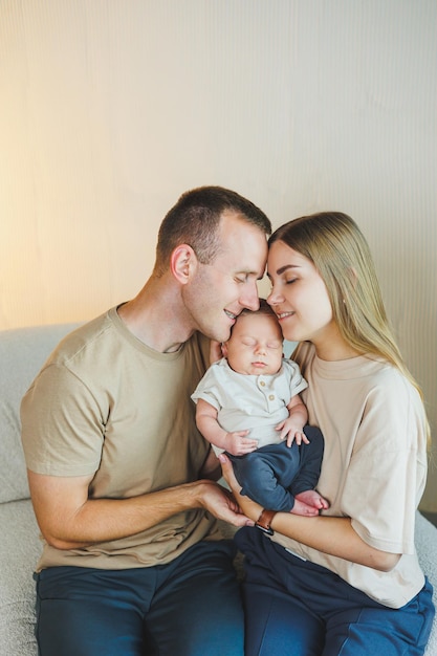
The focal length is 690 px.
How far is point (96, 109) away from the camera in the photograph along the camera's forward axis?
233 cm

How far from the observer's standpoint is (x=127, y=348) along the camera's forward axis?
1648mm

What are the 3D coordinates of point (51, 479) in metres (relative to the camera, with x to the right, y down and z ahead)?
(-0.38, 0.34, 1.57)

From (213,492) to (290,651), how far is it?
1.24 ft

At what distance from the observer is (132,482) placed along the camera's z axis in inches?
66.4

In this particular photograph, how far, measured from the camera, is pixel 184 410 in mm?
1737

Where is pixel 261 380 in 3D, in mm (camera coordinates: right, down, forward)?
(97, 120, 1566)

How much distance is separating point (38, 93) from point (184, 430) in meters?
1.32

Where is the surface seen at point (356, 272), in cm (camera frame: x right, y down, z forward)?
(30, -12, 150)

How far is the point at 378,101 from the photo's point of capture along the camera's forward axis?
2.24 meters

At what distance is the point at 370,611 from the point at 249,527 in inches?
14.5

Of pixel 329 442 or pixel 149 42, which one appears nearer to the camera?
pixel 329 442

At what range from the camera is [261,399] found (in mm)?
1549

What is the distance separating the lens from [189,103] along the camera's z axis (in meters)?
2.30

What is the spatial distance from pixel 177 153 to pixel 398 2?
844 millimetres

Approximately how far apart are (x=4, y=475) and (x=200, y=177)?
1.15 metres

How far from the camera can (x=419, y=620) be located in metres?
1.48

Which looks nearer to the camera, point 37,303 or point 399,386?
point 399,386

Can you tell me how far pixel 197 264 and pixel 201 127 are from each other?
0.87 metres

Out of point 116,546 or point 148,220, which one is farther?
point 148,220

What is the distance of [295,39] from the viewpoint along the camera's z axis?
2.22 meters
